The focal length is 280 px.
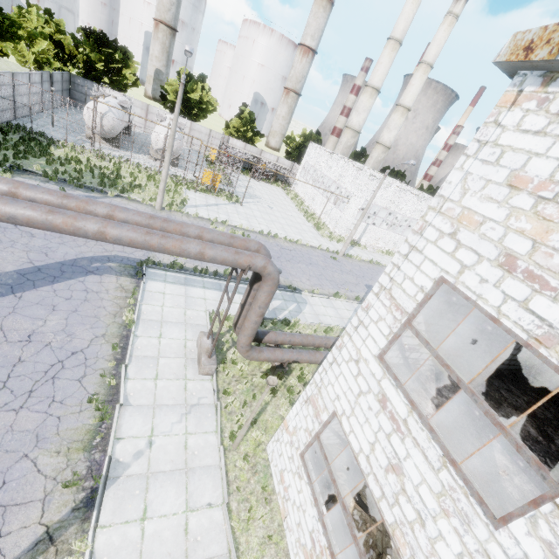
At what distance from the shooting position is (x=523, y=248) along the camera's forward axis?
3867 mm

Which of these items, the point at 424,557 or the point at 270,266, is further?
the point at 270,266

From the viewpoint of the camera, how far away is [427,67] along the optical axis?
1724 inches

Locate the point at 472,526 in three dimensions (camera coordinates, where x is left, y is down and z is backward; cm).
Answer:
(-266, 339, -384)

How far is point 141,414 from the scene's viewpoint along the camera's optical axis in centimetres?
870

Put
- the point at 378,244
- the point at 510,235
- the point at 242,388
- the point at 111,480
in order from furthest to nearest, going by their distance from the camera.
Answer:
1. the point at 378,244
2. the point at 242,388
3. the point at 111,480
4. the point at 510,235

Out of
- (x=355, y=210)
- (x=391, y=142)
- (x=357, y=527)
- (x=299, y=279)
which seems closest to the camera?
(x=357, y=527)

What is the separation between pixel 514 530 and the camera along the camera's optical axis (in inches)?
136

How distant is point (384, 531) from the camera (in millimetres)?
7949

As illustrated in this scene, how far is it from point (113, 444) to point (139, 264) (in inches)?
357

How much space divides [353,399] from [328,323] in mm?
10981

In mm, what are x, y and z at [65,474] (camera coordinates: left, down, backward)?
(5268, 4815, -6895)

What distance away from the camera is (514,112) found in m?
4.26

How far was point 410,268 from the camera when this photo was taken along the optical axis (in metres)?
5.46

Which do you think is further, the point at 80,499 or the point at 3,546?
the point at 80,499

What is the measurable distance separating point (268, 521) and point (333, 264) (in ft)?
68.6

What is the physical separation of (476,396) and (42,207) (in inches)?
363

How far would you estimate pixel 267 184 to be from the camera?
144 ft

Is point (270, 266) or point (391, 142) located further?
point (391, 142)

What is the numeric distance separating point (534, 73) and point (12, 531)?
1261 centimetres

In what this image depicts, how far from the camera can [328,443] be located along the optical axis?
988 cm

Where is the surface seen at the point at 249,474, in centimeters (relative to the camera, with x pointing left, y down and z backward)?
(92, 593, -849)

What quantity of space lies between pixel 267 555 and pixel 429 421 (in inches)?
233
